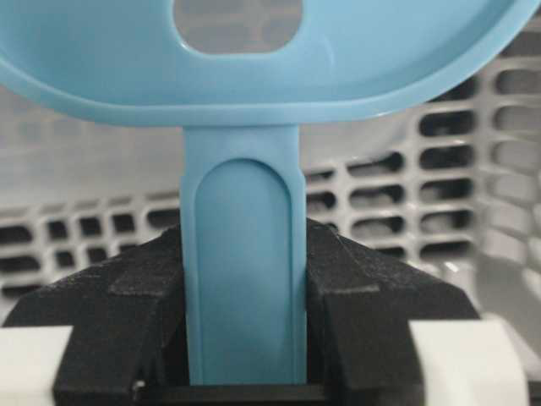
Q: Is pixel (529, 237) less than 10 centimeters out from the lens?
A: no
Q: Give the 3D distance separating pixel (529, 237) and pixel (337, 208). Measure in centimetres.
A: 7.8
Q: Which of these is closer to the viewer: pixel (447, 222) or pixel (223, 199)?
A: pixel (223, 199)
